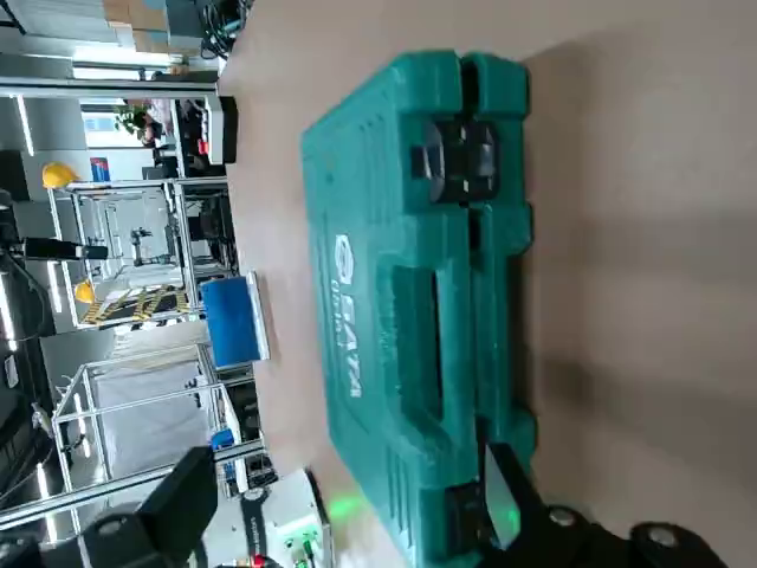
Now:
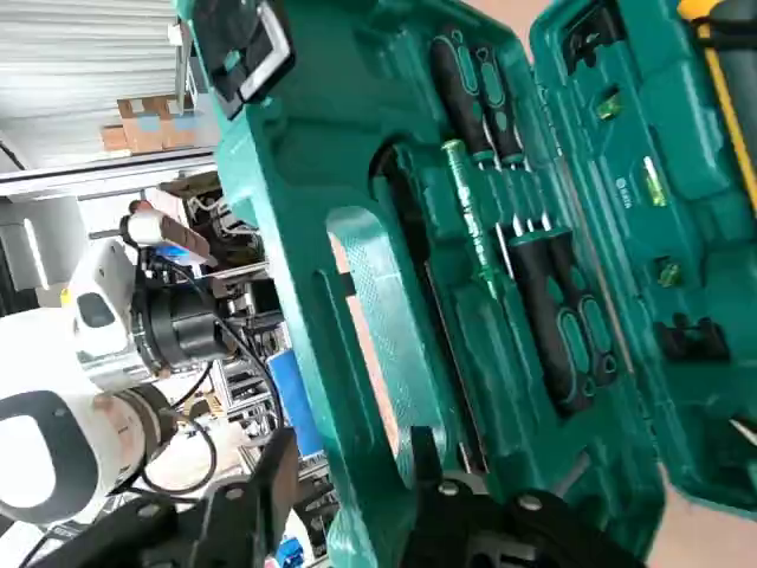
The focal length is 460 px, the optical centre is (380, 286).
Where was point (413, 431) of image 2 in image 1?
on the gripper
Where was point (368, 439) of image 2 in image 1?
moved
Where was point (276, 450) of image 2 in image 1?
on the gripper
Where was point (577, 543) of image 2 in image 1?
on the gripper
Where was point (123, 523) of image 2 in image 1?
on the gripper
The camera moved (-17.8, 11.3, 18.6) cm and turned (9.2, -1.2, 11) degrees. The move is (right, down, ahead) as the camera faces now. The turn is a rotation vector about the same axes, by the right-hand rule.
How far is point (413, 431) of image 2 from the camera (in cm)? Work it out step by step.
Same point in image 1: it moves with the camera, so can't triangulate
Depth by eye ≈ 14.1 cm
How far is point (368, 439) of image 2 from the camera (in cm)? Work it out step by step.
Same point in image 1: it moved, so can't triangulate
Depth by eye ≈ 14.6 cm
